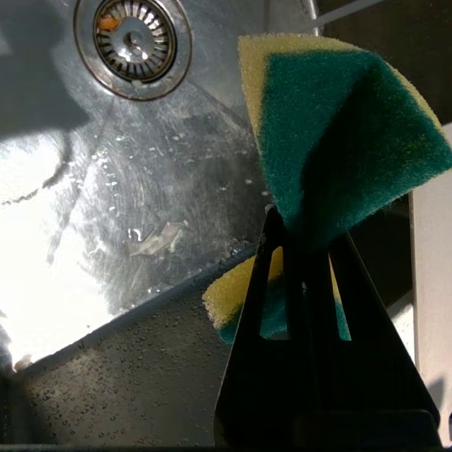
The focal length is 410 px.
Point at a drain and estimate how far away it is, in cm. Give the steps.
Location: (132, 32)
Endpoints: (78, 49), (191, 49)
Apparent size = 191 − 78 = 113 px
Actual size ≈ 11.2 cm
Distance = focal length × actual size ÷ apparent size = 410 × 11.2 ÷ 113 = 40.6 cm
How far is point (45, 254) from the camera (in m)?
0.386
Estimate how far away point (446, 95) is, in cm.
42.1
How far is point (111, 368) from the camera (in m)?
0.387
